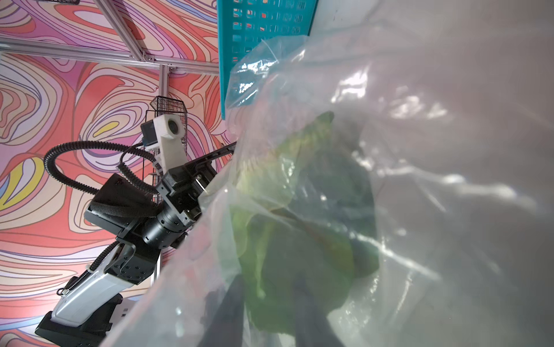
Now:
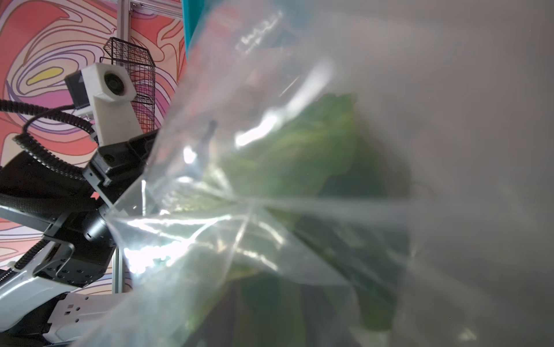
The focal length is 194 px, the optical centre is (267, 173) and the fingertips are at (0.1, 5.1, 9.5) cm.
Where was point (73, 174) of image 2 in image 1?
[147, 190]
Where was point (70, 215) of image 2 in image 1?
[138, 220]
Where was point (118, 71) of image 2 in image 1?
[175, 118]
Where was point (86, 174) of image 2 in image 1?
[158, 188]
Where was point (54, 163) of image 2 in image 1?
[137, 182]
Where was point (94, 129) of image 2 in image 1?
[157, 158]
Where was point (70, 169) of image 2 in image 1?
[145, 186]
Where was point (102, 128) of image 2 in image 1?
[165, 157]
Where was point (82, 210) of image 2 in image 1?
[147, 216]
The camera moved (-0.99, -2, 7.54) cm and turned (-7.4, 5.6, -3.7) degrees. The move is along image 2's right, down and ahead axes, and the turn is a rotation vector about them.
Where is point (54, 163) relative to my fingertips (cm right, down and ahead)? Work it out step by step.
In image 1: (137, 182)
Lens distortion: small
Corrected for the turn = (137, 182) rotated by (7.4, -5.6, 3.7) degrees = (107, 147)
Disparity in x = 107 - 54 = 53 px
Pixels from centre = 107 - 267 = -160 px
Depth = (focal length * move right - pixels from centre * move ahead) / disparity = (194 * (-0.99) - (-160) * 7.54) / 53 = (-192.06 - (-1206.4)) / 53 = 1014.34 / 53 = 19.1 cm
Right of the camera = (x - centre x) * depth / focal length = (54 - 267) * 19.1 / 194 = -21.0 cm
Down from the camera = (y - centre y) * depth / focal length = (163 - 173) * 19.1 / 194 = -1.0 cm
Offset = (right, down, depth) - fingertips = (-21.0, -1.0, 19.1) - (0.1, 5.1, 9.5) = (-21.1, -6.1, 9.6) cm
Between the fingers? no
